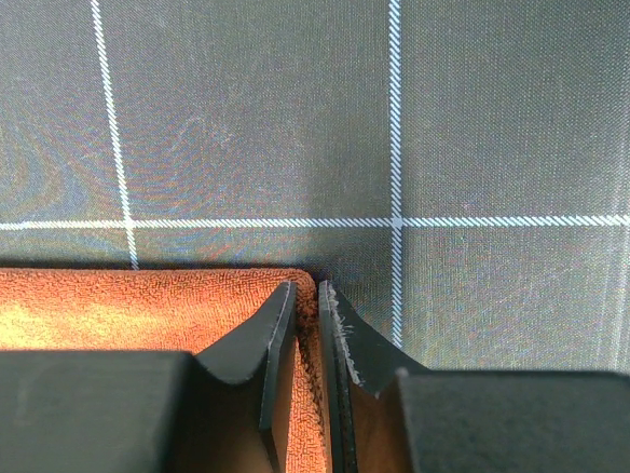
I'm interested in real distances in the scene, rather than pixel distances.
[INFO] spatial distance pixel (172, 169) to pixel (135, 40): 0.046 metres
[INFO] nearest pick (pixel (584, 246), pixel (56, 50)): pixel (584, 246)
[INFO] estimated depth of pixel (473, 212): 0.134 metres
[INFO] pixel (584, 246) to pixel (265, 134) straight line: 0.107 metres
